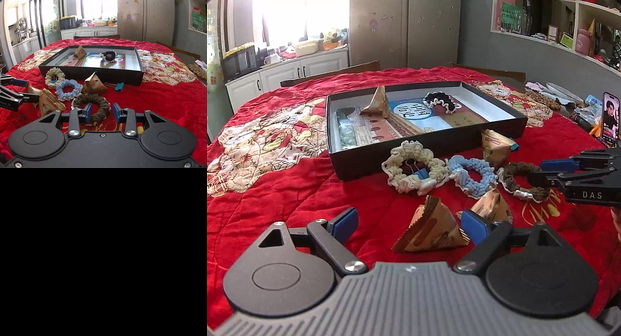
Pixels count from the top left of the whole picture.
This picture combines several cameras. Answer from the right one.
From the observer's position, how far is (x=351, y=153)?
20.1 cm

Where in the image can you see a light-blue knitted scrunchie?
(473, 175)

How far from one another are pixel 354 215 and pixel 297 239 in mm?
51

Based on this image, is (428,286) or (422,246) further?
(422,246)

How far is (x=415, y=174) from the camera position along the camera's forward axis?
0.212 meters

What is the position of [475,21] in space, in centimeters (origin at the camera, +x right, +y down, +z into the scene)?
(52.0, -117.5, 119.2)

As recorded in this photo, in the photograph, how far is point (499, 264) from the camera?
0.058 m

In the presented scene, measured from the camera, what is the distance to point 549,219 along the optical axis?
170mm

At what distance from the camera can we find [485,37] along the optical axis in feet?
3.843

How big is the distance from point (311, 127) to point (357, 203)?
0.208 m

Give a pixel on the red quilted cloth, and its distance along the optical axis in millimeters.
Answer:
(272, 196), 189 millimeters

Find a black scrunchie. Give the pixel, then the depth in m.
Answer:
(440,102), 0.334 m

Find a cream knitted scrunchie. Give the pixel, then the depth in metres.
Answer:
[414, 168], 0.218 metres

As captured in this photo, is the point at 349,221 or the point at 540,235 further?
the point at 349,221

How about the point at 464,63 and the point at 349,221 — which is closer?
the point at 349,221

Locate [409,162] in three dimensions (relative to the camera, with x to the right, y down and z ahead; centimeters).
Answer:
(-0.3, -0.3, 21.9)

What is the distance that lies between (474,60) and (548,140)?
1.371 m

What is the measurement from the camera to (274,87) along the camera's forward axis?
4.545 ft

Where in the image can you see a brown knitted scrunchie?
(521,181)

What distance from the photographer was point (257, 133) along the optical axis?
31.1cm

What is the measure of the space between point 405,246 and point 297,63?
1888 mm

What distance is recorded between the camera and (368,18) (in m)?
1.083

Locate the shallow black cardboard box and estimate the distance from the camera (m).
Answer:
[362, 165], 0.215 m
